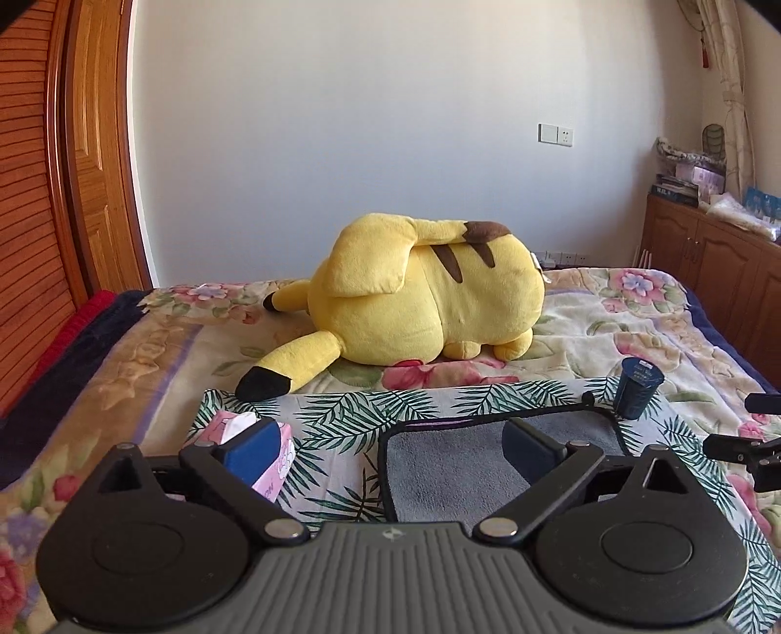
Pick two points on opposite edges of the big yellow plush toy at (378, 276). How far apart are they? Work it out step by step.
True size ≈ 22.3 cm
Endpoints: (369, 214), (393, 364)
Apparent size = √((393 − 369)² + (364 − 214)²) = 152 px
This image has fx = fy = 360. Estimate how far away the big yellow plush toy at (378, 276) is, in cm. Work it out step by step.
Distance = focal length × true size / apparent size = 360 × 22.3 / 152 = 52.8 cm
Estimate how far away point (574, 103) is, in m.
1.173
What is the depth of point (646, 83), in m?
1.074
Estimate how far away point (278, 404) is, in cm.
43.8
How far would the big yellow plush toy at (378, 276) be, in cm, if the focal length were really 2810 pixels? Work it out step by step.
Distance = focal length × true size / apparent size = 2810 × 22.3 / 152 = 412.3 cm
